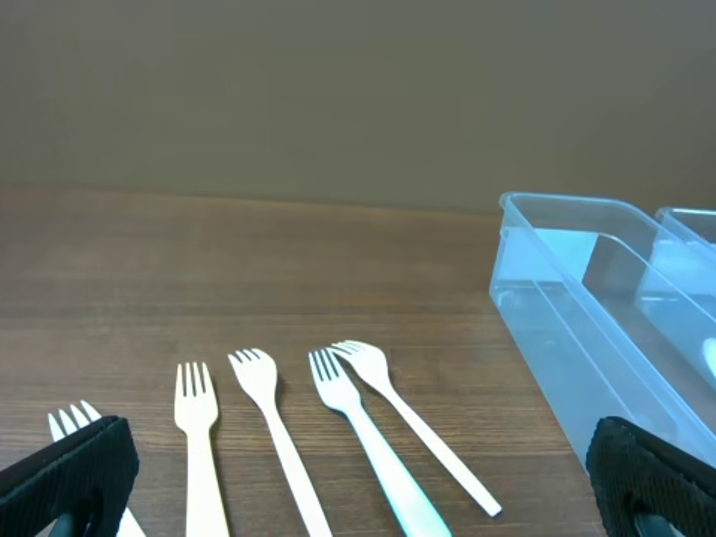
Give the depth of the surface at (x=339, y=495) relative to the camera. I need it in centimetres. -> It's 27 centimetres away.
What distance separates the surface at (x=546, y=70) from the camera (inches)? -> About 22 inches from the camera.
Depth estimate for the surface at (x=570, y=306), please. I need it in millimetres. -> Estimated at 317 millimetres.
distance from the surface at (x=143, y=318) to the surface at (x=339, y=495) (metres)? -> It comes to 0.22 metres.
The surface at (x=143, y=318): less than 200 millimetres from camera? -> no
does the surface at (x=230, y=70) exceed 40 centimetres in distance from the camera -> yes
